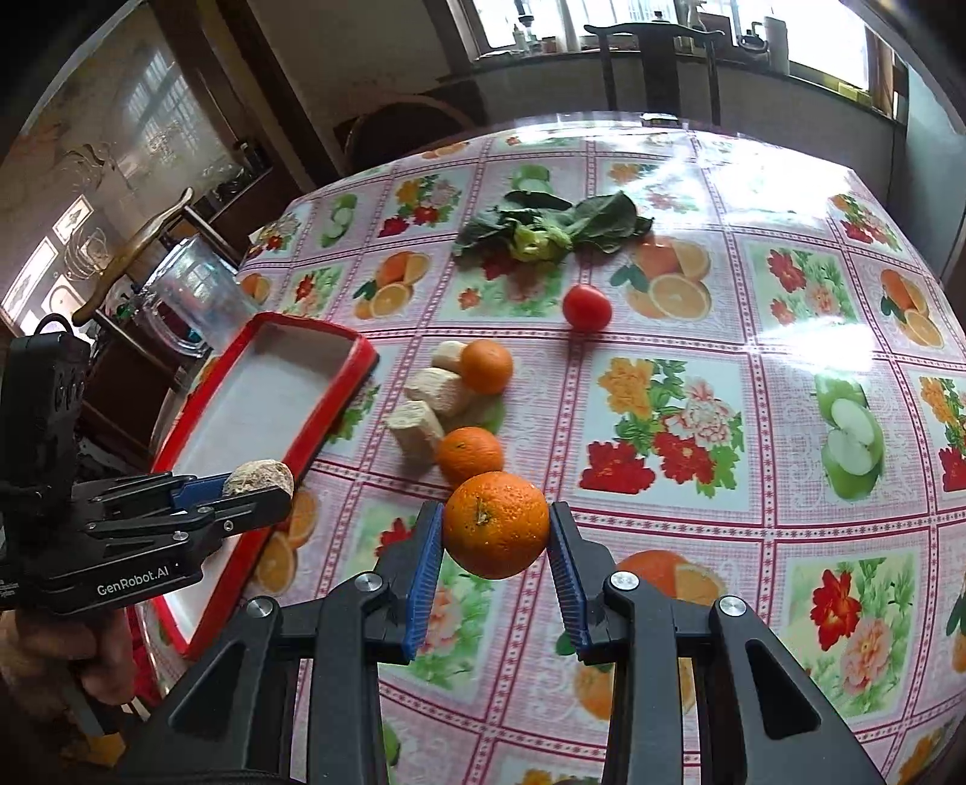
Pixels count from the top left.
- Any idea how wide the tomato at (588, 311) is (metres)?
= 0.034
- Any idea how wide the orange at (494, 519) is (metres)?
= 0.032
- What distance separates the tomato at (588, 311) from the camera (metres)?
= 0.228
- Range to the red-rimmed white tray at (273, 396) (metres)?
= 0.304
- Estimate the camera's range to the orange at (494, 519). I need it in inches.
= 4.1
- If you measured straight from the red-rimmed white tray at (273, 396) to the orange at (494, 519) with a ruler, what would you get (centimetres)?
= 29.1
